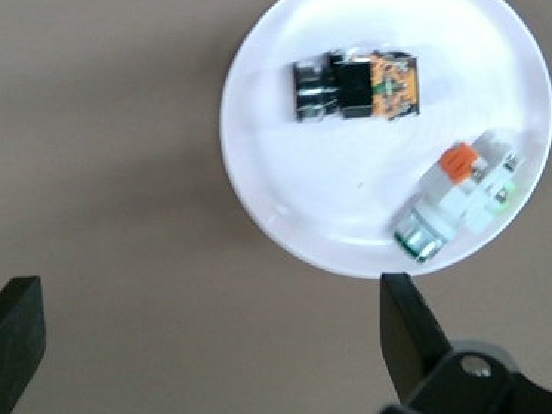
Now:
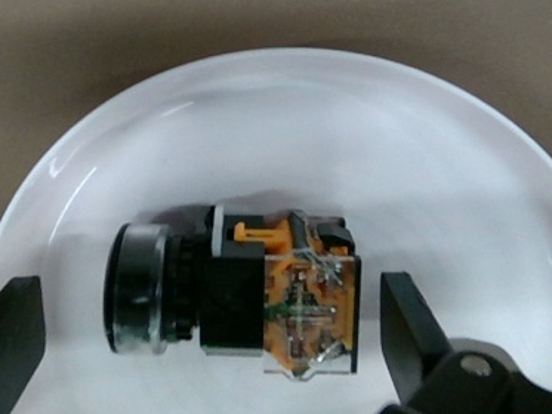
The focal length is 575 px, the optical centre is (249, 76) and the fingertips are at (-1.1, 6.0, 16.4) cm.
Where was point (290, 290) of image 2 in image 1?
[384, 77]
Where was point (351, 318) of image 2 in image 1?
[414, 88]
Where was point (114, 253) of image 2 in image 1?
[295, 75]
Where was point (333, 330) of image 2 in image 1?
[405, 95]
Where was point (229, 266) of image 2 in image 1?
[353, 67]
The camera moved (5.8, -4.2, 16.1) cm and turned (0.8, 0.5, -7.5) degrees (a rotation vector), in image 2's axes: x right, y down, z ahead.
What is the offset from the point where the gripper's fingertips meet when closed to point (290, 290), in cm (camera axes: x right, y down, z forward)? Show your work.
Same point in image 1: (384, 77)
Lens distortion: small
Corrected for the turn = (384, 77) rotated by (-0.8, -0.5, 7.5) degrees = (377, 102)
Disparity in y = 102 − 290 = -188 px
Pixels from centre = 102 − 76 = 26 px
Depth = (focal length × move down − pixels from centre × move ahead) ÷ disparity = (575 × (-4.2) − 26 × 16.1) ÷ (-188) = (-2415 − 418.6) ÷ (-188) = -2833.6 ÷ (-188) = 15.1 cm
Right of the camera = (x − centre x) × depth ÷ focal length = (290 − 249) × 15.1 ÷ 575 = 1.1 cm
Down from the camera = (y − centre y) × depth ÷ focal length = (290 − 76) × 15.1 ÷ 575 = 5.6 cm
From the fingertips = (right, down, depth) − fingertips = (1.1, 5.6, 15.1) − (-1.1, 6.0, 16.4) = (2.2, -0.4, -1.3) cm
Would closing now pinch that exact spot? maybe
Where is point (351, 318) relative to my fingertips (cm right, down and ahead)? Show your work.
Same point in image 1: (414, 88)
Lens distortion: small
Corrected for the turn = (414, 88) rotated by (-0.8, -0.5, 7.5) degrees = (405, 117)
Disparity in y = 117 − 318 = -201 px
Pixels from centre = 117 − 76 = 41 px
Depth = (focal length × move down − pixels from centre × move ahead) ÷ disparity = (575 × (-4.2) − 41 × 16.1) ÷ (-201) = (-2415 − 660.1) ÷ (-201) = -3075.1 ÷ (-201) = 15.3 cm
Right of the camera = (x − centre x) × depth ÷ focal length = (351 − 249) × 15.3 ÷ 575 = 2.7 cm
Down from the camera = (y − centre y) × depth ÷ focal length = (318 − 76) × 15.3 ÷ 575 = 6.4 cm
From the fingertips = (right, down, depth) − fingertips = (2.7, 6.4, 15.3) − (-1.1, 6.0, 16.4) = (3.8, 0.4, -1.1) cm
Would closing now pinch that exact spot? maybe
